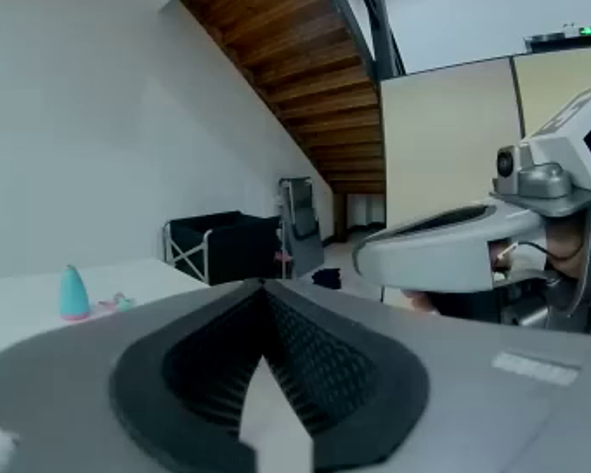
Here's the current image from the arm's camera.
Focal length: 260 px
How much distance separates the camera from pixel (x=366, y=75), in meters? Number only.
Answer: 1.9
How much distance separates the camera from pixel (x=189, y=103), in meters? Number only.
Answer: 1.8
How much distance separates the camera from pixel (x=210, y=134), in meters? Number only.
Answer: 2.0
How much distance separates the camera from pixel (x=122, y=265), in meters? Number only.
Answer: 1.0
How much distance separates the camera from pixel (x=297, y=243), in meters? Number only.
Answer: 2.9
